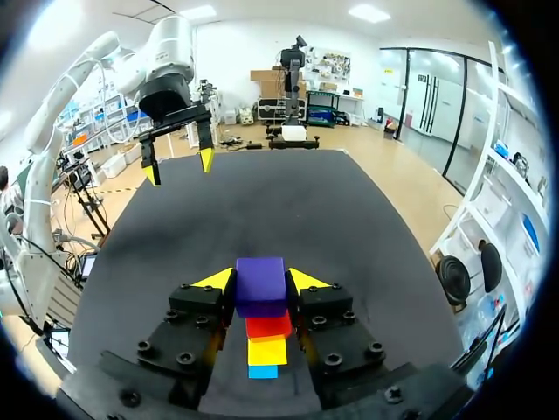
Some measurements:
Point (247, 210) sits 37.6 cm from the camera.
The distance from the camera to point (376, 245) comes out to 29.5 cm.
Seen from the camera, point (177, 93) lies at a depth of 21.0 cm.
